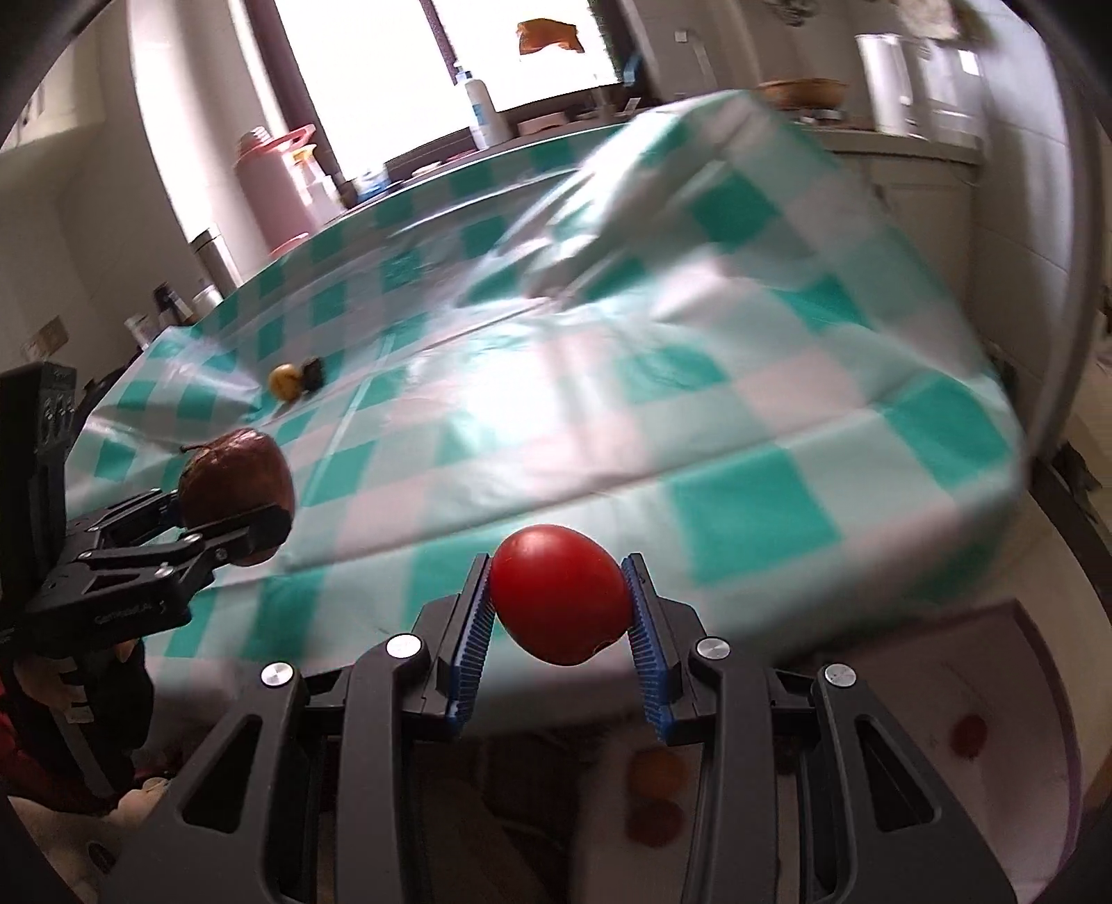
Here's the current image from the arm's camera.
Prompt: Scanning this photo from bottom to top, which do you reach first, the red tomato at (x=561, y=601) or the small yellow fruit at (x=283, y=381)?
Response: The red tomato

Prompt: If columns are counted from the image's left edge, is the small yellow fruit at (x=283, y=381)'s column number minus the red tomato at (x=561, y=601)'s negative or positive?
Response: Negative

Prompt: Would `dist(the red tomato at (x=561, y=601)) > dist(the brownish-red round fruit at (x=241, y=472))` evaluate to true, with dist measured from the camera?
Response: No

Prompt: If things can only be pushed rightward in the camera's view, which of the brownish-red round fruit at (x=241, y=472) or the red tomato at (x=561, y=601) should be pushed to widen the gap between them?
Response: The red tomato

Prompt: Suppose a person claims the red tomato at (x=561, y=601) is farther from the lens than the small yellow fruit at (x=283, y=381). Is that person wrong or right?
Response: Wrong

